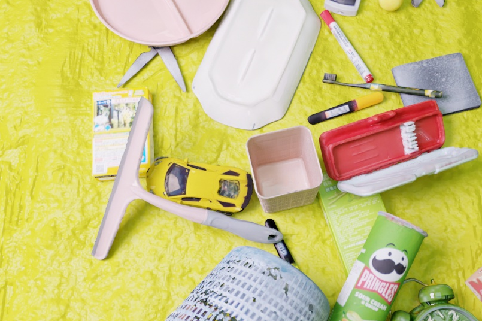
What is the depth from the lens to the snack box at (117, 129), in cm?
83.1
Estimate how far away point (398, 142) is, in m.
0.72
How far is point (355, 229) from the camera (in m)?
0.78
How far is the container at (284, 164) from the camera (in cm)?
77.0
